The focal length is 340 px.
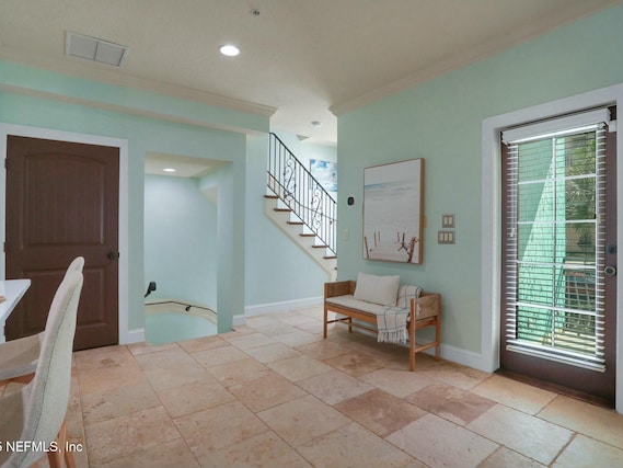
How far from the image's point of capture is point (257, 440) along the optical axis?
2059 millimetres

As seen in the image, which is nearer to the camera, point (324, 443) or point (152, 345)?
point (324, 443)

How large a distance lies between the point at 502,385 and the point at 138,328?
12.1ft

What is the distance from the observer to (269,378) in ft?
9.56

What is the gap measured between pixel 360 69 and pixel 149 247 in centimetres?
511

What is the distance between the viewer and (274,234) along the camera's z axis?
18.0ft

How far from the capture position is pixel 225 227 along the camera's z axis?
4.89 metres

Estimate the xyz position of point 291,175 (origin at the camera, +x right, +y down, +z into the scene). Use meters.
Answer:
(-0.38, -1.12, 6.66)

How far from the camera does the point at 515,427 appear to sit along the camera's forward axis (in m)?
2.19

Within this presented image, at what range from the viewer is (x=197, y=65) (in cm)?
339

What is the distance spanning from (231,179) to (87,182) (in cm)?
166

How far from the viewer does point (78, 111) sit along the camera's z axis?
3606 mm

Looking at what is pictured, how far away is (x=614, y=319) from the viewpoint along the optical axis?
7.95ft

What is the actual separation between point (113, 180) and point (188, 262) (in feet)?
10.8

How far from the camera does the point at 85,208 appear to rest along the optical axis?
12.0 ft

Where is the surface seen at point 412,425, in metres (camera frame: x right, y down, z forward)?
(0.65, 1.23, 2.21)

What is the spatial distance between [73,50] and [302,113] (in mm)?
2640

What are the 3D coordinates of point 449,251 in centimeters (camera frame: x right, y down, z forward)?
(134, 17, 334)

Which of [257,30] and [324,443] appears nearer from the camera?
[324,443]

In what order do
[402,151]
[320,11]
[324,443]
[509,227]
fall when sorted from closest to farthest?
[324,443], [320,11], [509,227], [402,151]

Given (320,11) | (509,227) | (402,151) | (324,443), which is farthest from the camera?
(402,151)

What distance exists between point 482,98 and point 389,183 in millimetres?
1210

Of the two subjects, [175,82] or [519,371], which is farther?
[175,82]
